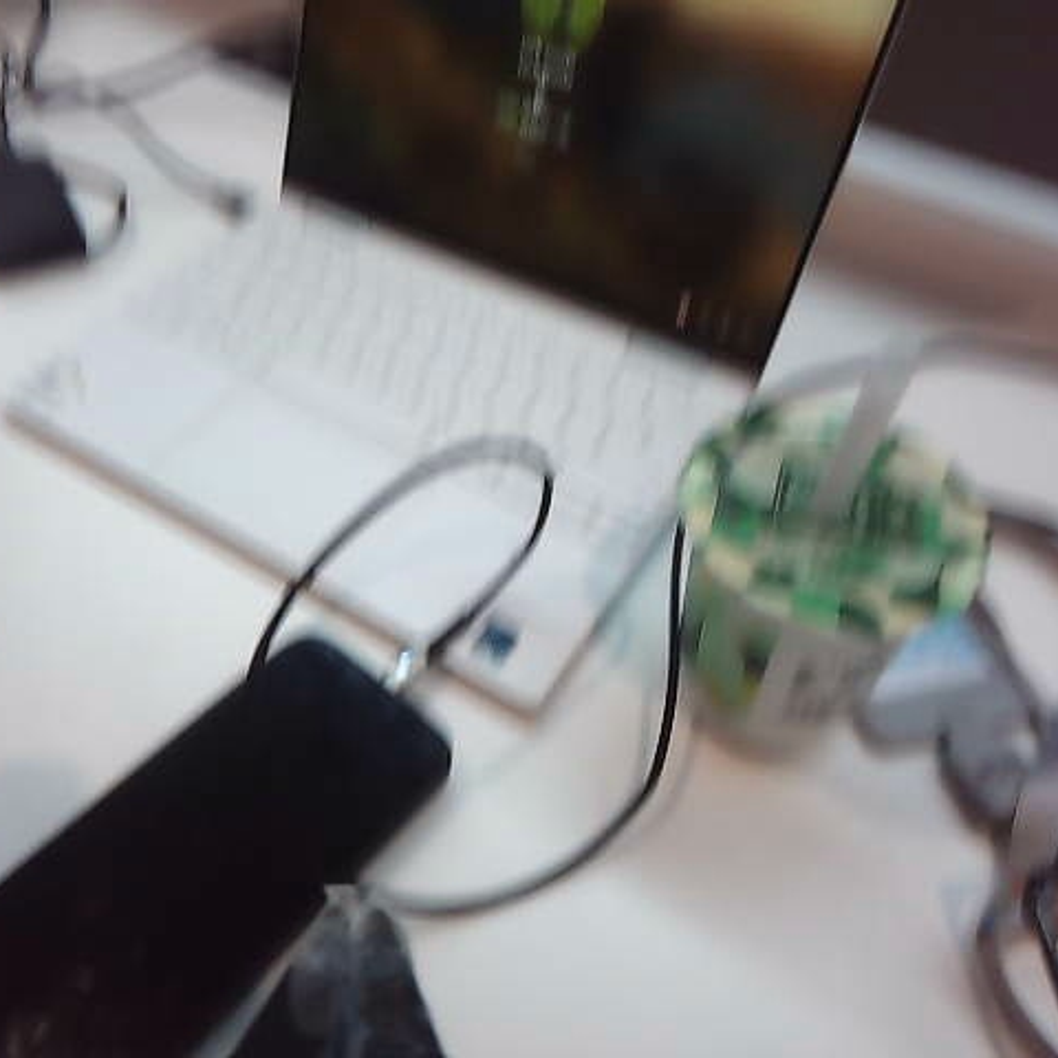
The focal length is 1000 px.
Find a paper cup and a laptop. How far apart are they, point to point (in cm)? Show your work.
Paper cup: pixel (805, 605), depth ~ 28.6 cm
Laptop: pixel (541, 230), depth ~ 51.0 cm
Difference in the image plane ~ 18.1 cm
Depth difference = 51.0 - 28.6 = 22.4 cm
Total distance = sqrt(difference in the image plane**2 + depth difference**2) = sqrt(18.1**2 + 22.4**2) = 28.8 cm
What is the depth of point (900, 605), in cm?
28.5
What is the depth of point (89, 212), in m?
0.584
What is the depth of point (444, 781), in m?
0.342
